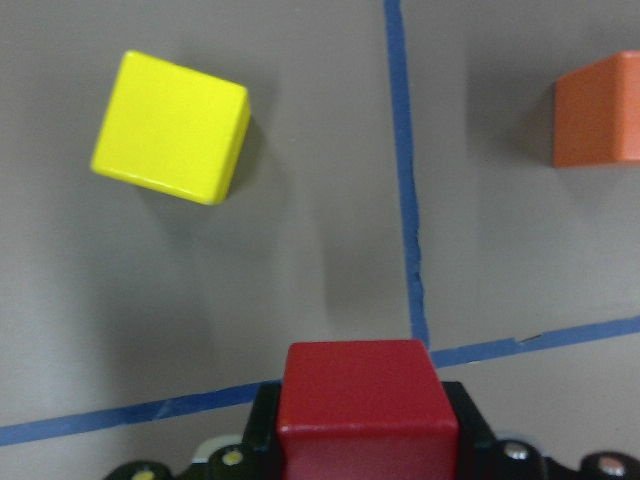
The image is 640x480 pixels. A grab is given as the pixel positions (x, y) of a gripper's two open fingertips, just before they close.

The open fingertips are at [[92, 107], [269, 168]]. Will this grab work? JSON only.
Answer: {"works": true}

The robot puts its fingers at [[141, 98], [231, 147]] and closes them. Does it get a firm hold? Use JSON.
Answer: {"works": false, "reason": "too_narrow"}

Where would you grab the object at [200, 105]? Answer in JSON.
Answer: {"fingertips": [[103, 113], [259, 163]]}

